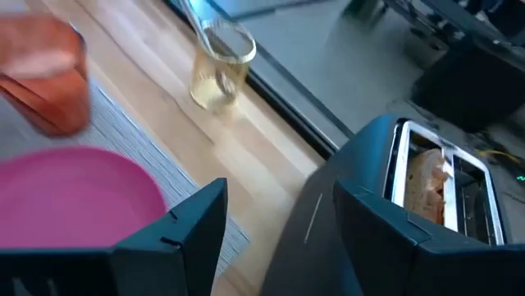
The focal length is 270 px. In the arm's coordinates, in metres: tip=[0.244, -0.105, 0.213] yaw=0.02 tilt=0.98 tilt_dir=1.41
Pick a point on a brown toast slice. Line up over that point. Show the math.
Brown toast slice: pixel (426, 182)
Where the gripper would land: (218, 277)
Error right in the picture ≈ 0.138 m
Error up in the picture ≈ 0.048 m
Picture right, in the arm's axes = (cos(yaw), sin(yaw)) = (cos(0.02), sin(0.02)) = (1.000, 0.020)
Picture up, in the arm's axes = (-sin(yaw), cos(yaw)) = (-0.020, 1.000)
Move = error right × picture right + error up × picture up = 0.138 × (1.000, 0.020) + 0.048 × (-0.020, 1.000) = (0.137, 0.051) m
New position = tip + move = (0.244, -0.105) + (0.137, 0.051) = (0.381, -0.054) m
Length of the move = √(0.137² + 0.051²) = 0.146 m
Lined up already (within 0.02 m)? 0.146 ≥ 0.02, so no
